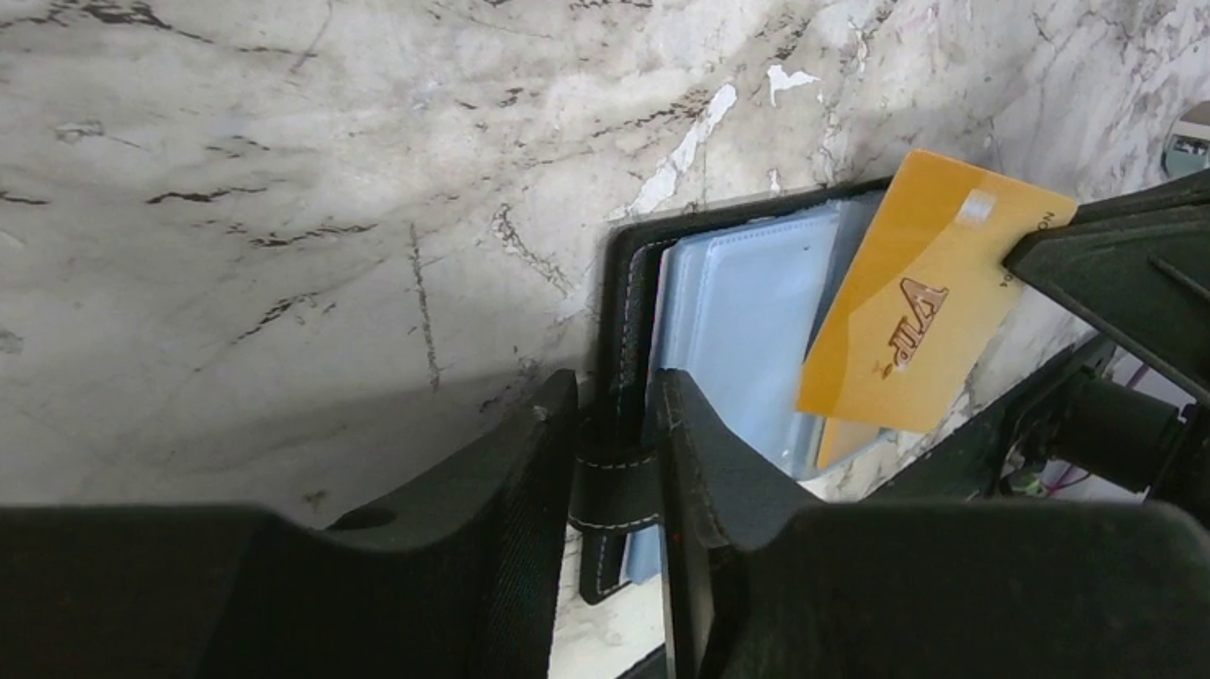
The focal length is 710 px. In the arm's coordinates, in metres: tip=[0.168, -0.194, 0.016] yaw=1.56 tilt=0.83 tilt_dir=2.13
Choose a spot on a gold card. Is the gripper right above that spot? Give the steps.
Gold card: at (930, 293)
Where the gripper would land: (603, 376)
Offset right in the image: about 0.102 m
Offset up in the image: about -0.006 m (measured parallel to the ground, though from here the point appears above the landing spot)
Image right, in the arm's axes = (cos(yaw), sin(yaw)) = (cos(1.56), sin(1.56)) = (0.011, 1.000)
Image up, in the arm's axes = (-sin(yaw), cos(yaw)) = (-1.000, 0.011)
Move = offset right * image right + offset up * image up = 0.102 * (0.011, 1.000) + (-0.006) * (-1.000, 0.011) = (0.007, 0.102) m
Goal = tip + move = (0.168, -0.194) + (0.007, 0.102) = (0.175, -0.092) m
Length of the move = sqrt(0.007^2 + 0.102^2) = 0.102 m
Lined up (within 0.02 m)? 0.102 >= 0.02, so no
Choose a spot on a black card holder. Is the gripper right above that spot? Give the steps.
Black card holder: at (616, 478)
Where the gripper would land: (603, 376)
Offset right in the image: about -0.001 m
Offset up in the image: about -0.024 m
Image right, in the arm's axes = (cos(yaw), sin(yaw)) = (cos(1.56), sin(1.56)) = (0.011, 1.000)
Image up, in the arm's axes = (-sin(yaw), cos(yaw)) = (-1.000, 0.011)
Move = offset right * image right + offset up * image up = -0.001 * (0.011, 1.000) + (-0.024) * (-1.000, 0.011) = (0.024, -0.001) m
Goal = tip + move = (0.168, -0.194) + (0.024, -0.001) = (0.192, -0.195) m
Length of the move = sqrt(0.024^2 + (-0.001)^2) = 0.024 m
Lined up (within 0.02 m)? 0.024 >= 0.02, so no
